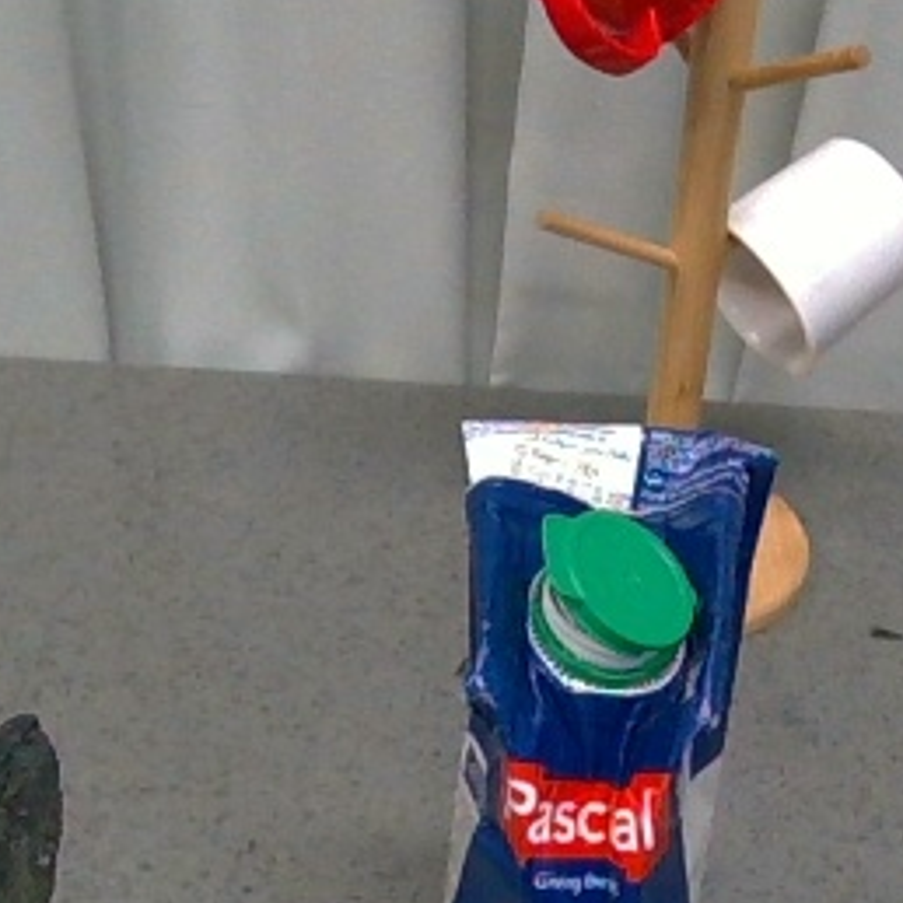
grip width for the cup @ (827, 232): 6.4 centimeters
the cup @ (827, 232) length estimate: 9.0 centimeters
